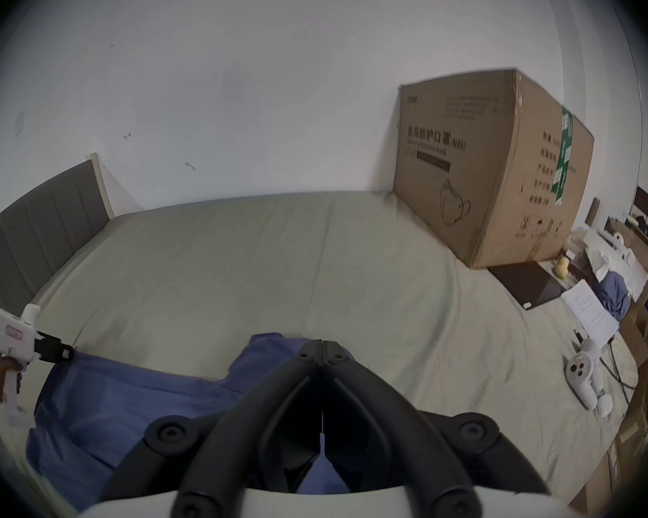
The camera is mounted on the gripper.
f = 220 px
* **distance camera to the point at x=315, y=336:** 13 inches.
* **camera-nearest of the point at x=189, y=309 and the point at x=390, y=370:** The point at x=390, y=370.
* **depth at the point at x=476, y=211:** 17 inches.
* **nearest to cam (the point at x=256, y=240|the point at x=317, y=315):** The point at x=317, y=315.
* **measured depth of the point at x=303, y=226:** 25 inches.
